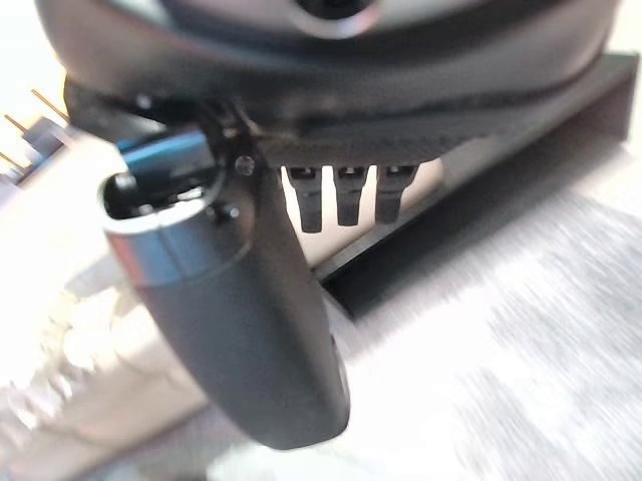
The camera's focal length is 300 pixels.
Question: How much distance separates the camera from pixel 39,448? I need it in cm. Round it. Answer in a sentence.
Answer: Along the camera's viewing axis, pixel 39,448 is 60 centimeters out.

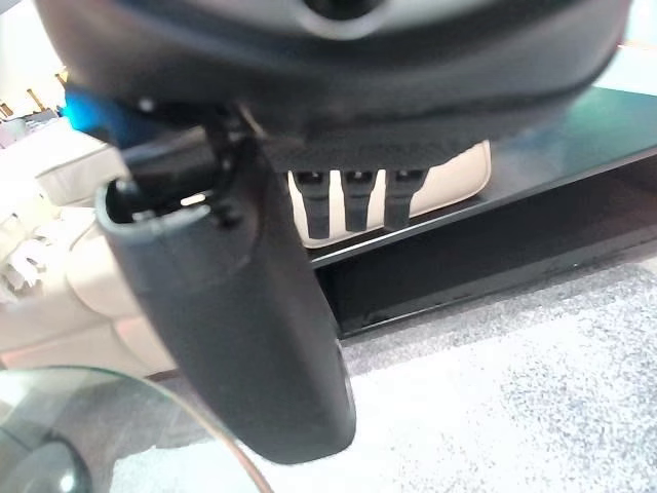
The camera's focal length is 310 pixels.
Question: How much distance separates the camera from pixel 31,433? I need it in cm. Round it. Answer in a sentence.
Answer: Along the camera's viewing axis, pixel 31,433 is 19 centimeters out.

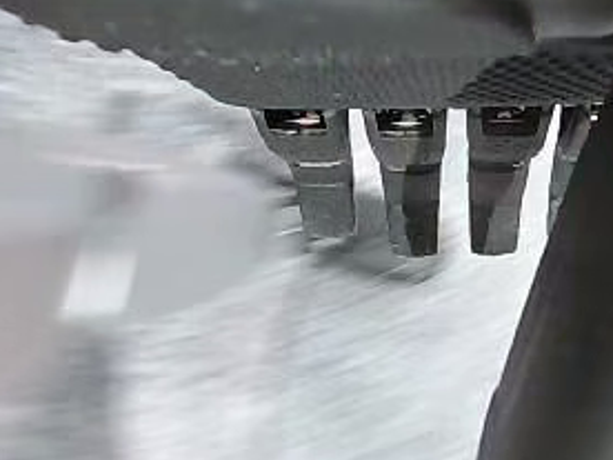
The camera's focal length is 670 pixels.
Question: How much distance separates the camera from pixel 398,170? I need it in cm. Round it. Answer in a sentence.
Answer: Along the camera's viewing axis, pixel 398,170 is 17 centimeters out.

